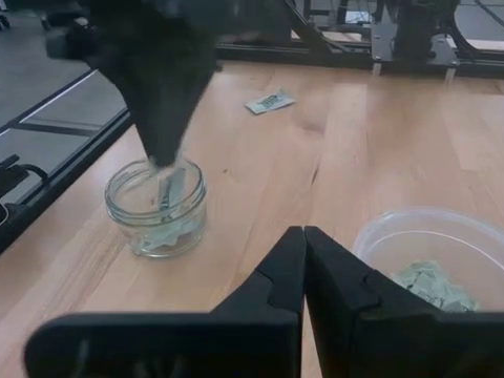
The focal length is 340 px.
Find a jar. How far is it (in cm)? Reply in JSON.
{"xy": [154, 197], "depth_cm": 26.9}
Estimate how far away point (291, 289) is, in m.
0.065
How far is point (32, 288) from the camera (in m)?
0.237
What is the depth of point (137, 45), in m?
0.199
